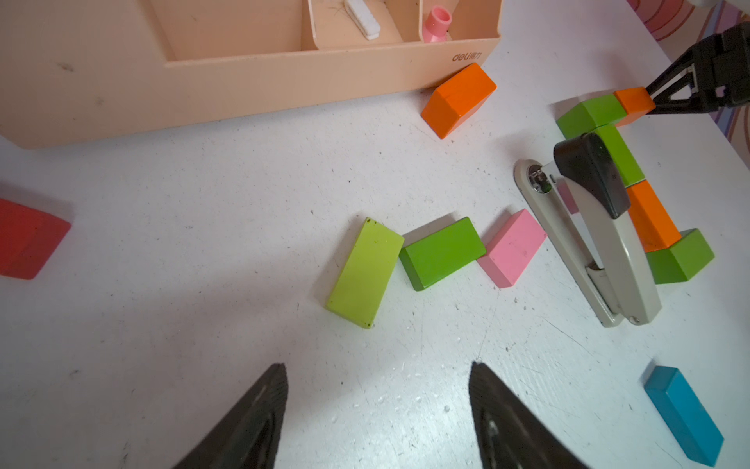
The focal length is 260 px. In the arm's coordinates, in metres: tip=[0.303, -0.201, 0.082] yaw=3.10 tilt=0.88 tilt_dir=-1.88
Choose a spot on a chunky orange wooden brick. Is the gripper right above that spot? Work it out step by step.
Chunky orange wooden brick: at (459, 96)
Where the gripper would land: (342, 363)
Error right in the image ≈ 0.080 m
Error up in the image ≈ 0.180 m
Image right, in the arm's axes = (cos(yaw), sin(yaw)) = (cos(3.10), sin(3.10)) = (-0.999, 0.042)
Image up, in the arm's axes = (-sin(yaw), cos(yaw)) = (-0.042, -0.999)
Move = error right * image right + error up * image up = 0.080 * (-0.999, 0.042) + 0.180 * (-0.042, -0.999) = (-0.087, -0.176) m
Target = tip + move = (0.303, -0.201) + (-0.087, -0.176) = (0.216, -0.377) m
Distance to move = sqrt((-0.087)^2 + (-0.176)^2) = 0.196 m
Lined up (within 0.02 m)? 0.196 >= 0.02, so no
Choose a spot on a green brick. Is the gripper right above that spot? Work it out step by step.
Green brick: at (451, 248)
Where the gripper would land: (342, 363)
Error right in the image ≈ 0.071 m
Error up in the image ≈ 0.068 m
Image right, in the arm's axes = (cos(yaw), sin(yaw)) = (cos(3.10), sin(3.10)) = (-0.999, 0.042)
Image up, in the arm's axes = (-sin(yaw), cos(yaw)) = (-0.042, -0.999)
Move = error right * image right + error up * image up = 0.071 * (-0.999, 0.042) + 0.068 * (-0.042, -0.999) = (-0.074, -0.065) m
Target = tip + move = (0.303, -0.201) + (-0.074, -0.065) = (0.229, -0.266) m
Distance to move = sqrt((-0.074)^2 + (-0.065)^2) = 0.098 m
Lined up (within 0.02 m)? 0.098 >= 0.02, so no
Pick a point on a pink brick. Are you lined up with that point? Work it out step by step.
Pink brick: at (514, 245)
Where the gripper would land: (342, 363)
Error right in the image ≈ 0.125 m
Error up in the image ≈ 0.074 m
Image right, in the arm's axes = (cos(yaw), sin(yaw)) = (cos(3.10), sin(3.10)) = (-0.999, 0.042)
Image up, in the arm's axes = (-sin(yaw), cos(yaw)) = (-0.042, -0.999)
Move = error right * image right + error up * image up = 0.125 * (-0.999, 0.042) + 0.074 * (-0.042, -0.999) = (-0.128, -0.069) m
Target = tip + move = (0.303, -0.201) + (-0.128, -0.069) = (0.175, -0.270) m
Distance to move = sqrt((-0.128)^2 + (-0.069)^2) = 0.145 m
Lined up (within 0.02 m)? 0.145 >= 0.02, so no
